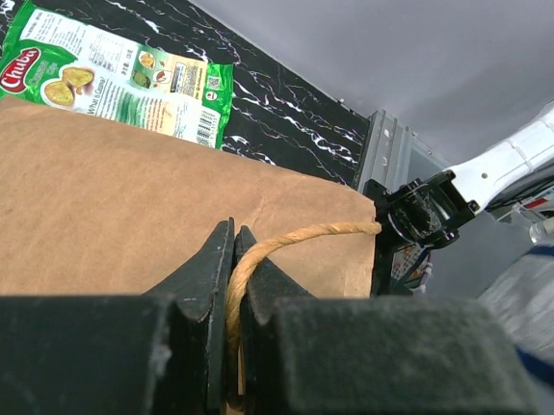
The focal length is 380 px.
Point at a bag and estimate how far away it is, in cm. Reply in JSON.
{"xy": [60, 63], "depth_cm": 44.6}
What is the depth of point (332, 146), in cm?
63.3
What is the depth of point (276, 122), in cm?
60.2
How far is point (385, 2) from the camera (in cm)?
58.8
